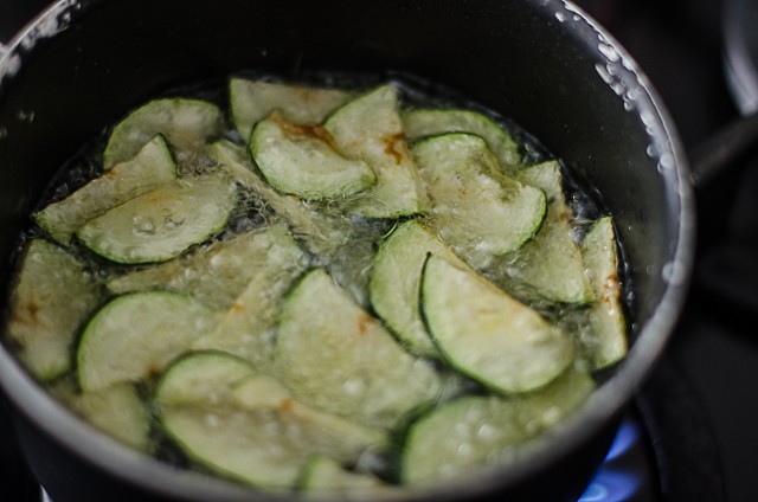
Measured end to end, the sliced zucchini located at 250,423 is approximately 50 mm.
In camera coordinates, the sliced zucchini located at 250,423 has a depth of 321 mm.
